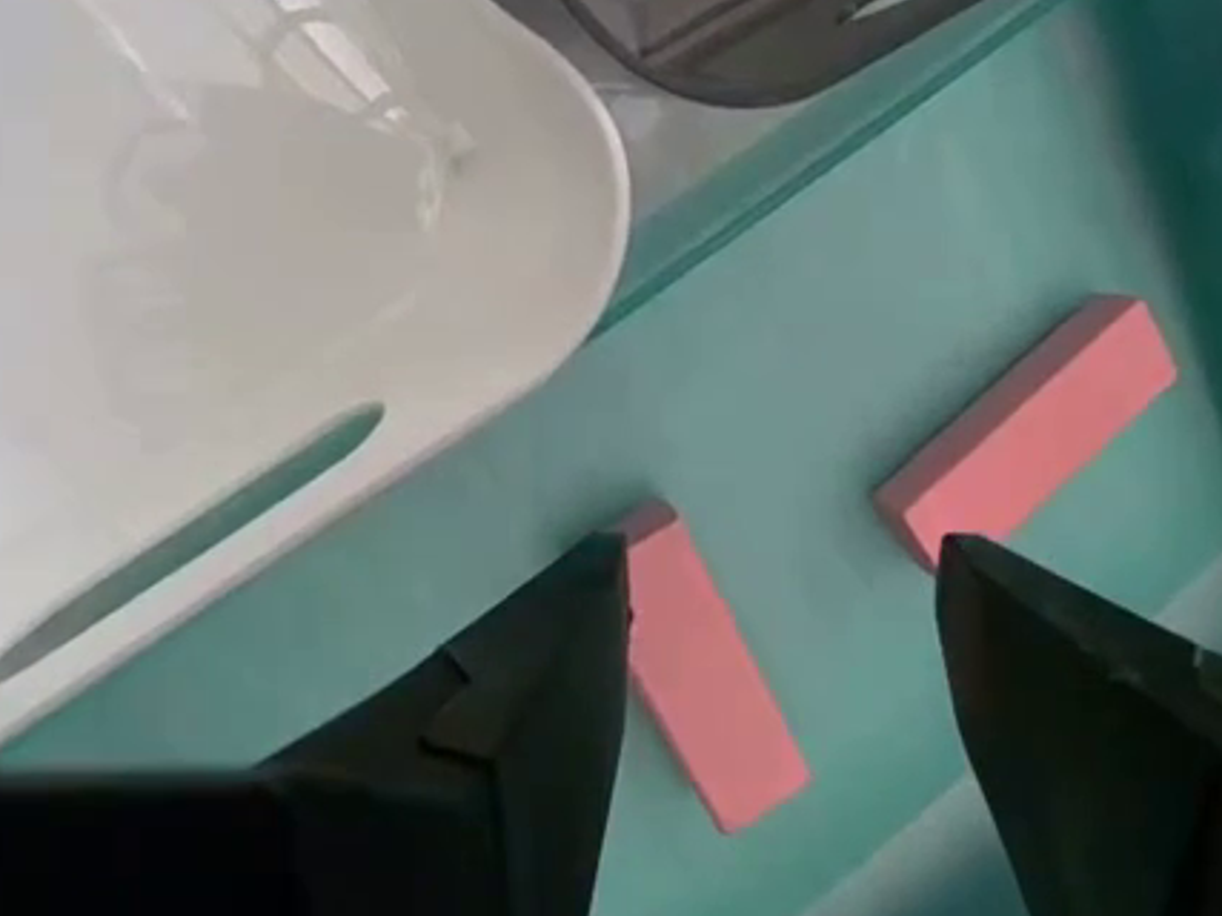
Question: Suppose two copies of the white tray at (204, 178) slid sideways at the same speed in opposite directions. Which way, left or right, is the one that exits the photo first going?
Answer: Left.

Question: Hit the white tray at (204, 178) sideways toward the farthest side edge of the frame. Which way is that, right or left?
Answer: Right.

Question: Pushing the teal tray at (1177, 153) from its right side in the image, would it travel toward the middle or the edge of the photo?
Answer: The middle.

